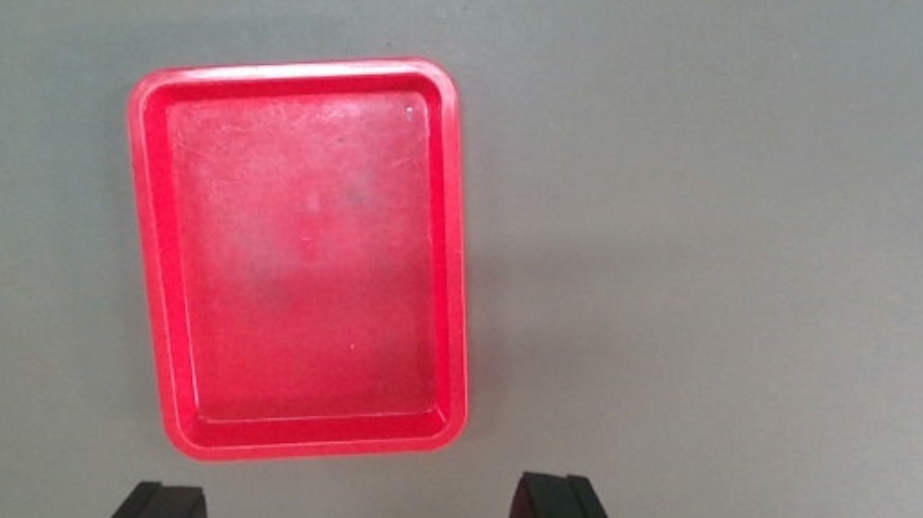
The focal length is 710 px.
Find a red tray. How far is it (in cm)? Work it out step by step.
Location: (300, 211)
Opposite edges: (290, 64), (309, 452)
Span in the image = √((309 - 290)² + (452 - 64)²) = 388 px
Physical span ≈ 33.0 cm
Depth = focal length × physical span / span in the image = 710 × 33.0 / 388 = 60.4 cm
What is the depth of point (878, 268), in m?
0.62
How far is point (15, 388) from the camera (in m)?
0.63
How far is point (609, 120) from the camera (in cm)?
59.3
